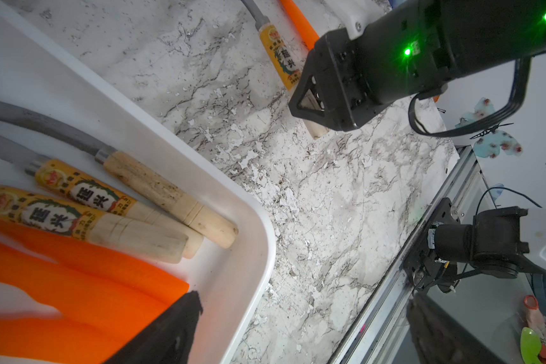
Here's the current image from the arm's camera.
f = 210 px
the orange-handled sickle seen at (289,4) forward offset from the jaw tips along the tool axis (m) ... 0.326
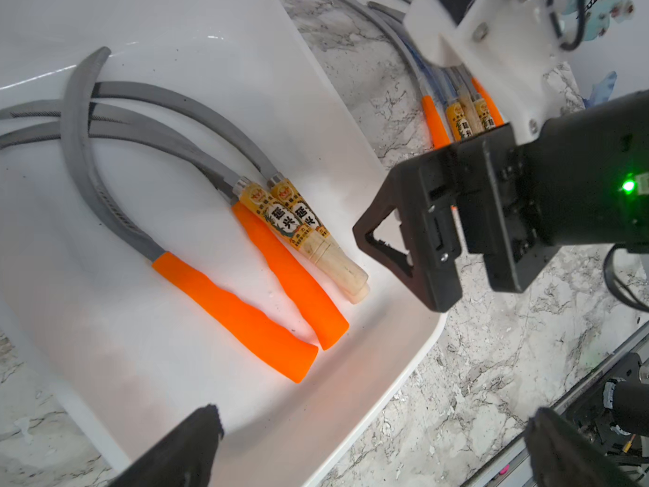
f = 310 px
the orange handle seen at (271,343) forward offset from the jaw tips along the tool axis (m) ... 0.134
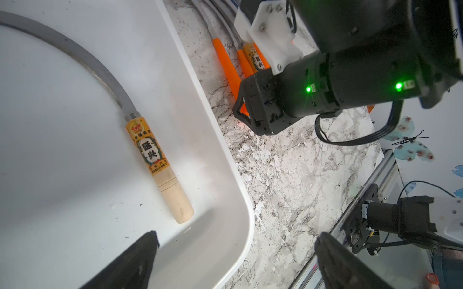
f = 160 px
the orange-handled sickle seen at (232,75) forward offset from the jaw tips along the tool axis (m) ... 0.234
